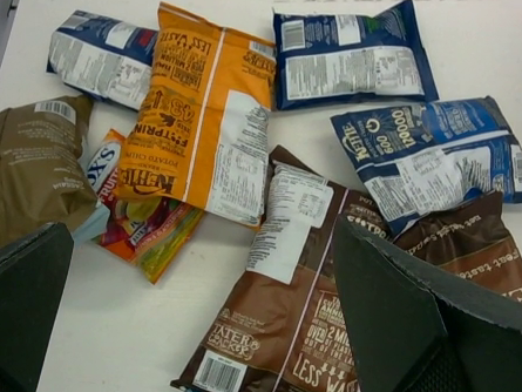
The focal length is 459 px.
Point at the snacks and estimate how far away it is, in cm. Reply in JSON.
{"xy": [203, 120], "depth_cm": 47.3}
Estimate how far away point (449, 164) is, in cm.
46.0
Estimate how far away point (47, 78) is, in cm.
60.7
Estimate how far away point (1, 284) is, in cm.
10.6
